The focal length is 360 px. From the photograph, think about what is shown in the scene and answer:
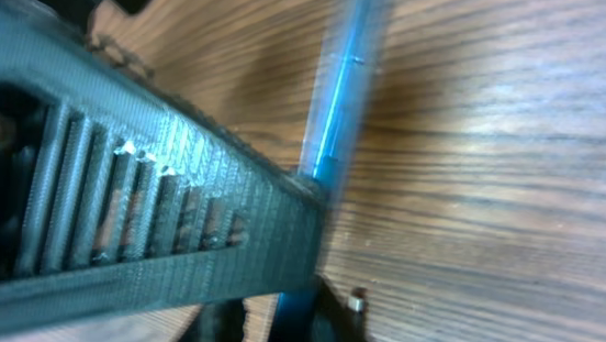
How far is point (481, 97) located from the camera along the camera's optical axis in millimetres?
173

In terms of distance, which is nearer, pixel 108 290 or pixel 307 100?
pixel 108 290

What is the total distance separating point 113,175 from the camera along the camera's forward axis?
2.48 inches

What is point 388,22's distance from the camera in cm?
19.6

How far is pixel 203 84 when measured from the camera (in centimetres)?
26.4

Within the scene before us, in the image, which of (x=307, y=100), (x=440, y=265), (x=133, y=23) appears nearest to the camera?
(x=440, y=265)

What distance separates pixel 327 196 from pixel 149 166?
35mm

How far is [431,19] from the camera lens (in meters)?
0.185

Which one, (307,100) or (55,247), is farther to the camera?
(307,100)

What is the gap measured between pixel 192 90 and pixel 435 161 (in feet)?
0.604

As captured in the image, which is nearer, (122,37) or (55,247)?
(55,247)

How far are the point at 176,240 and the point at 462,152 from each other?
0.498 ft

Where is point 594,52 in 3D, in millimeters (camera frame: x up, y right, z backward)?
(49, 121, -153)

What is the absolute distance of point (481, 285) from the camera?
0.562 ft

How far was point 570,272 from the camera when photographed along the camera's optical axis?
0.510ft

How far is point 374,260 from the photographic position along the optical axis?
0.196 metres

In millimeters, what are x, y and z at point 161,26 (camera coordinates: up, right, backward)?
(122, -120, -292)

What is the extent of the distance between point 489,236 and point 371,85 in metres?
0.096

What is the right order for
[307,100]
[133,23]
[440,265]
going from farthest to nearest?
[133,23]
[307,100]
[440,265]

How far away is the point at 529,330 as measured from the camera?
0.162 meters

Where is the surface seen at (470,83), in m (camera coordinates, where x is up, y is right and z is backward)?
(0.043, 0.081, -0.175)

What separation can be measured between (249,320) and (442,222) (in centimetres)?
13.9

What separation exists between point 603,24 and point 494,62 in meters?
0.040
